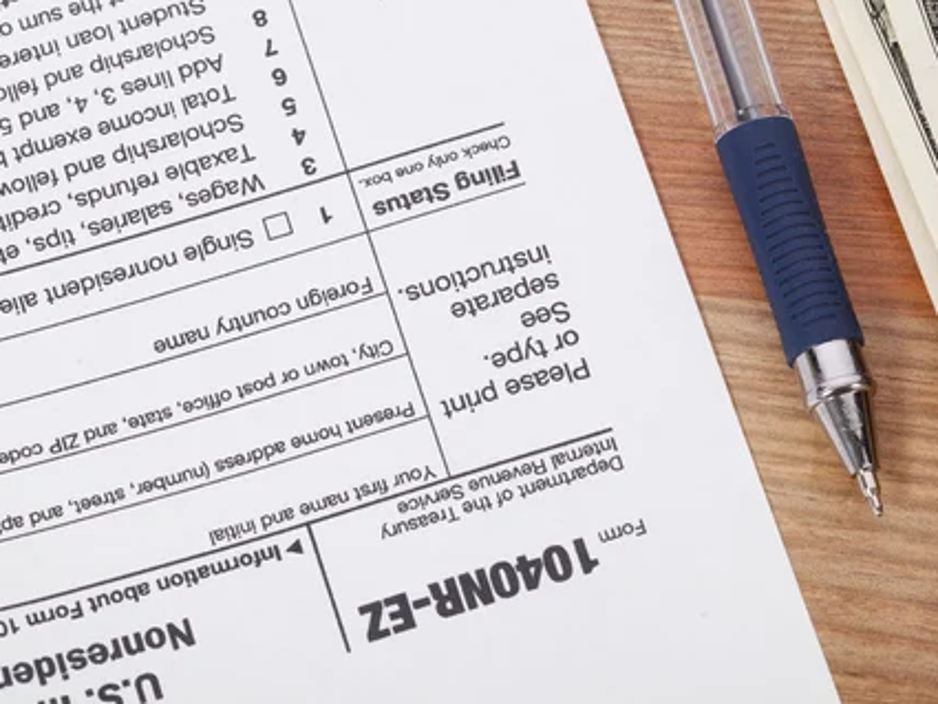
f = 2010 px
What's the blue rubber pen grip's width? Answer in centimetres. 1.0 cm
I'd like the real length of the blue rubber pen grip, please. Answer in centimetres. 3.2 cm
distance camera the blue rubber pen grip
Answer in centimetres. 27.7 cm
